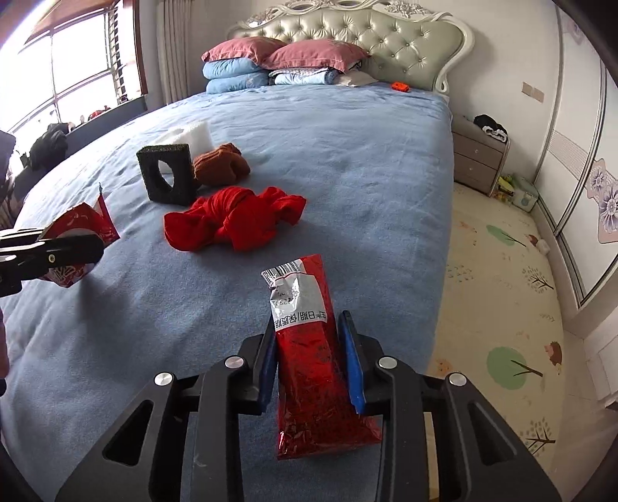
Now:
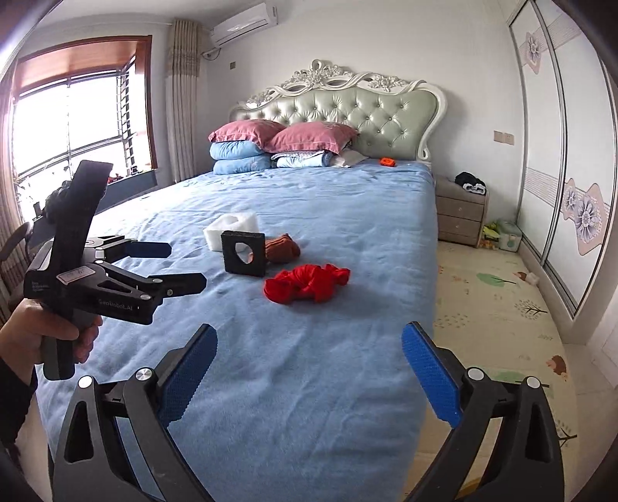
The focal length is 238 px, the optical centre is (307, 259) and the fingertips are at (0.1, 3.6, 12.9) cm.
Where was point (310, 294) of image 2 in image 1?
[227, 238]
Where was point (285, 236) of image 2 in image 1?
[225, 147]
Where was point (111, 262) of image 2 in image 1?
out of view
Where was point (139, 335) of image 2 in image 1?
[46, 298]
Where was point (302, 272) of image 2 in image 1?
[218, 201]
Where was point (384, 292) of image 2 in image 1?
[366, 240]
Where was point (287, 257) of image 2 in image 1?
[226, 177]
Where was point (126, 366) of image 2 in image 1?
[32, 340]
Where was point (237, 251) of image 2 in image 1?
[161, 173]
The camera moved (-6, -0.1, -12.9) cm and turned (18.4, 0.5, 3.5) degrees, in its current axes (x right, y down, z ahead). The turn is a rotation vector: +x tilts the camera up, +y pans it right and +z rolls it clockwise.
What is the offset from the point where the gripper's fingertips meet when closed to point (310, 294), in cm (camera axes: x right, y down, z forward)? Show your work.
In image 1: (227, 238)
Lens distortion: small
With the camera's turn undone = (227, 238) rotated by (-18.4, -0.5, -3.5) degrees = (224, 321)
Parallax in x = 224 - 310 = -86 px
Pixels from centre = 224 - 307 = -83 px
Depth = (focal length · move right - pixels from centre · move ahead) / parallax = (238 · (-6) - (-83) · (-12.9)) / (-86) = (-1428 - 1070.7) / (-86) = -2498.7 / (-86) = 29.1 cm
Right of the camera = (x - centre x) · depth / focal length = (310 - 307) · 29.1 / 238 = 0.4 cm
Down from the camera = (y - centre y) · depth / focal length = (294 - 259) · 29.1 / 238 = 4.3 cm
From the fingertips = (right, down, depth) - fingertips = (0.4, 4.3, 29.1) - (0.1, 3.6, 12.9) = (0.3, 0.7, 16.2) cm
Between the fingers? no
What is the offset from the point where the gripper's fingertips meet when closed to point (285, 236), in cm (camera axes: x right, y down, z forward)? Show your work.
In image 1: (225, 147)
Lens distortion: too large to triangulate
Depth by eye ≈ 37.5 cm
Right of the camera = (x - centre x) · depth / focal length = (285 - 307) · 37.5 / 238 = -3.5 cm
Down from the camera = (y - centre y) · depth / focal length = (236 - 259) · 37.5 / 238 = -3.6 cm
From the fingertips = (right, down, depth) - fingertips = (-3.5, -3.6, 37.5) - (0.1, 3.6, 12.9) = (-3.6, -7.2, 24.6) cm
Between the fingers? no
